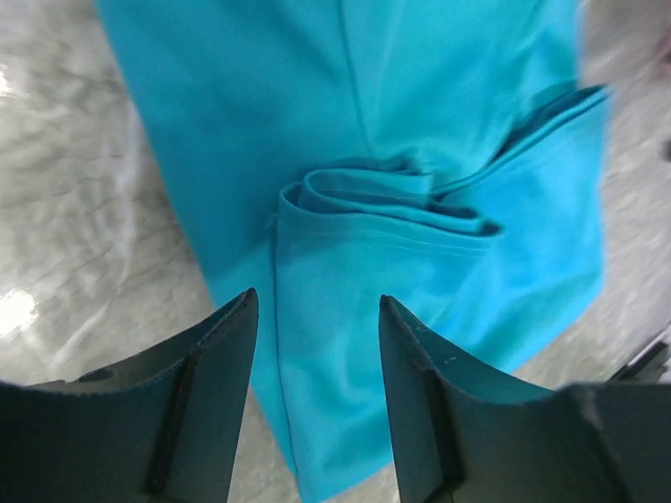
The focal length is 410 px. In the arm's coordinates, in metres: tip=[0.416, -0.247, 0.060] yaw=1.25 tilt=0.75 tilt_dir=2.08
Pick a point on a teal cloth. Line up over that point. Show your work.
Teal cloth: pixel (358, 151)
Where the gripper would land: (278, 271)
Gap right in the picture ~ 0.041 m
Gap up in the picture ~ 0.047 m
Picture right, in the arm's axes = (cos(yaw), sin(yaw)) = (cos(1.25), sin(1.25)) = (0.315, 0.949)
Picture up, in the arm's axes = (-sin(yaw), cos(yaw)) = (-0.949, 0.315)
Move = gap right * picture right + gap up * picture up = 0.041 * (0.315, 0.949) + 0.047 * (-0.949, 0.315) = (-0.032, 0.054) m
Goal = tip + move = (0.416, -0.247) + (-0.032, 0.054) = (0.384, -0.193) m
Length of the move = sqrt((-0.032)**2 + 0.054**2) = 0.063 m
Already lined up (within 0.02 m)? 0.063 >= 0.02, so no
